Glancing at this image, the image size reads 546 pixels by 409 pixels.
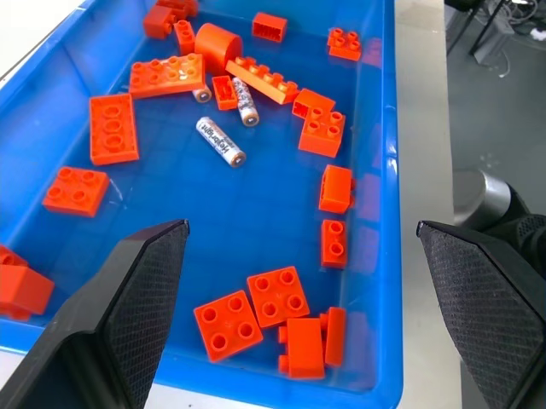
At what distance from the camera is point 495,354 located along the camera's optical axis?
6.7 cm

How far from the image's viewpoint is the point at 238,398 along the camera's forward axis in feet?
0.39

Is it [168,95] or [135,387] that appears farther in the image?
[168,95]

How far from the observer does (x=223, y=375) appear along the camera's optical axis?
12.1 centimetres

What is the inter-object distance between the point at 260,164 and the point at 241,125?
3.9cm

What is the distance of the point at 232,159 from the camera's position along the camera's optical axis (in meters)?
0.23

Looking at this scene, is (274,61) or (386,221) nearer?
(386,221)

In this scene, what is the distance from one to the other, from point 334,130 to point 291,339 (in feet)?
0.48

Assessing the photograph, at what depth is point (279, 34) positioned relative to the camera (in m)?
0.31

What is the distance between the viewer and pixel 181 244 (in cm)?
9.5

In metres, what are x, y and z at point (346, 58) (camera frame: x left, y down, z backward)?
(-0.068, -0.138, -0.312)

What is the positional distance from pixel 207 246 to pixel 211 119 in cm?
10.6

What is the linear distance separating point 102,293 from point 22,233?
0.18 m

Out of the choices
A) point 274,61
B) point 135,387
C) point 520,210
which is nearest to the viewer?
point 135,387

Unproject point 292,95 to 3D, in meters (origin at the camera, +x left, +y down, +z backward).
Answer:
(-0.015, -0.086, -0.260)

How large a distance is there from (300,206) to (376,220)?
71 millimetres

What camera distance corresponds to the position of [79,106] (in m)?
0.23

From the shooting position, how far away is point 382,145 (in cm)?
18.4

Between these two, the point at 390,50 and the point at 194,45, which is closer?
the point at 390,50

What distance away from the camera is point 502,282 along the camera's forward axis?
66mm

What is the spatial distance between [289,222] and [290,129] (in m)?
0.08

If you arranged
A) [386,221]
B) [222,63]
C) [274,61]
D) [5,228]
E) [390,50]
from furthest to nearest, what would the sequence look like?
[274,61], [222,63], [390,50], [5,228], [386,221]

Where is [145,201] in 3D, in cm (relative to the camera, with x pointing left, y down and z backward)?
(8.4, -0.3, -22.0)
